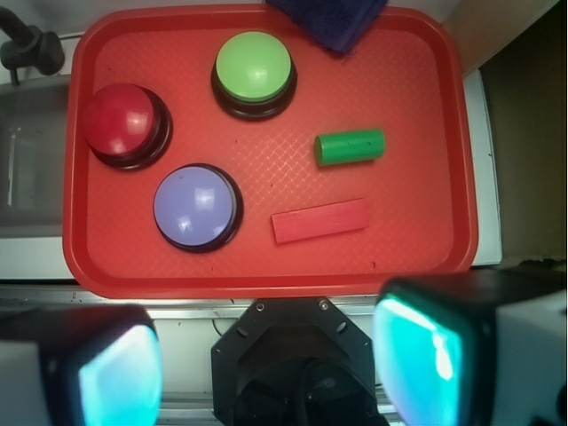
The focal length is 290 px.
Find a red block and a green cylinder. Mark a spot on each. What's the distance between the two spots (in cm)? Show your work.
Red block: pixel (319, 220), depth ≈ 27.7 cm
Green cylinder: pixel (350, 146), depth ≈ 26.5 cm
Difference across the image ≈ 7.2 cm
Depth difference = 27.7 − 26.5 = 1.2 cm
Straight-line distance = √(difference across the image² + depth difference²) = √(7.2² + 1.2²) = 7.3 cm
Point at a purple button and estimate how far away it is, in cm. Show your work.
Location: (195, 207)
Opposite edges: (166, 240), (229, 176)
Apparent size = √((229 − 166)² + (240 − 176)²) = 90 px
True size ≈ 8.0 cm
Distance = focal length × true size ÷ apparent size = 290 × 8.0 ÷ 90 = 25.8 cm
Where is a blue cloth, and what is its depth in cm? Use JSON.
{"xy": [333, 19], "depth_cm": 28.5}
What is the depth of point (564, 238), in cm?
23.0
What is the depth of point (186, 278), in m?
0.28
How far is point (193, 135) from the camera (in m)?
0.29
